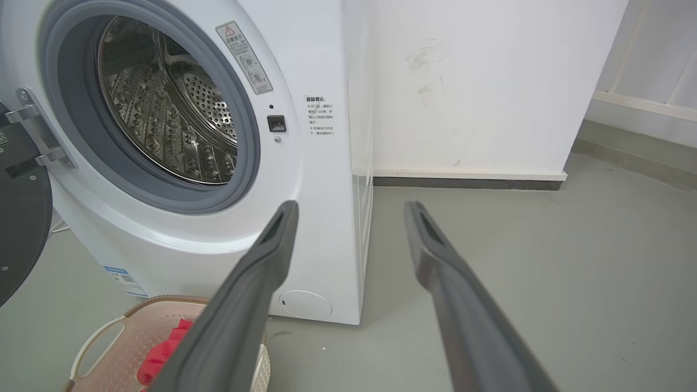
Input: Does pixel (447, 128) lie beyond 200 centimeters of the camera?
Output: Nope
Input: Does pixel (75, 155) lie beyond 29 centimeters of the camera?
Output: Yep
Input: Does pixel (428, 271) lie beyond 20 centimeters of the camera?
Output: Nope
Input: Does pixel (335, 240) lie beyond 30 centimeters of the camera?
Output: Yep
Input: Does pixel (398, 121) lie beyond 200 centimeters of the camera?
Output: Nope
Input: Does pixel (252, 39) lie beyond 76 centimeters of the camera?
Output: Nope
